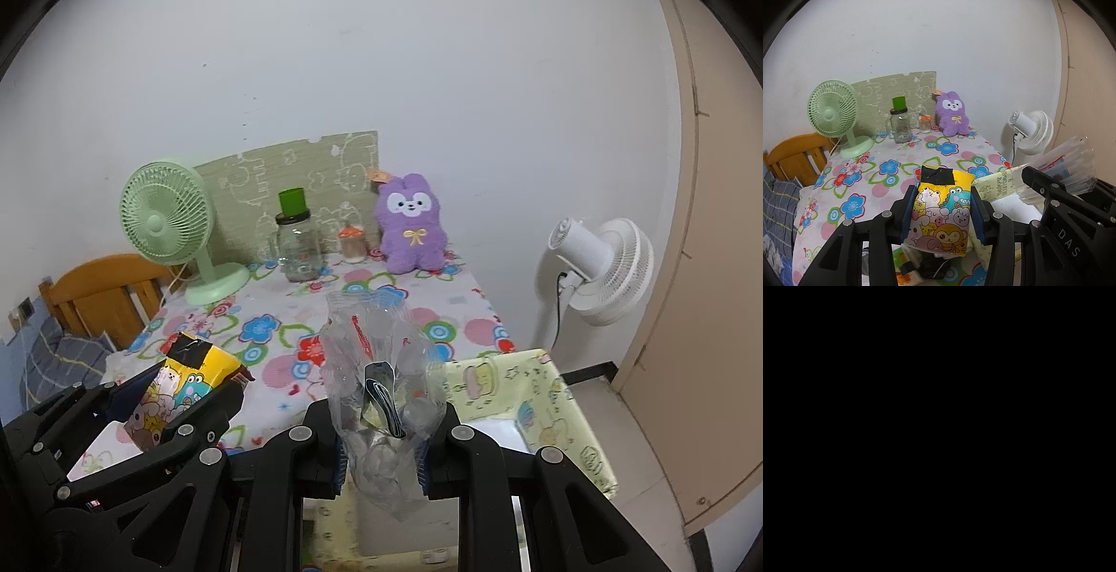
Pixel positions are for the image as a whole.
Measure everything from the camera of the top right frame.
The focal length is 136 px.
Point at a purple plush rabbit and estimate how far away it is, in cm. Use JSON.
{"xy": [952, 116], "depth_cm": 56.9}
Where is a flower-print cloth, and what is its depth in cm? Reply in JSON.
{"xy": [886, 176], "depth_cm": 39.1}
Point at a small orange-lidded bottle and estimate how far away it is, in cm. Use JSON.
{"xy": [925, 124], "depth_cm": 60.5}
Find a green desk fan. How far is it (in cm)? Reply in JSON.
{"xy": [833, 114], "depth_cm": 33.3}
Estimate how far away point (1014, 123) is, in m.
0.654
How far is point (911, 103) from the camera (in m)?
0.615
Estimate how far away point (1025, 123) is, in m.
0.633
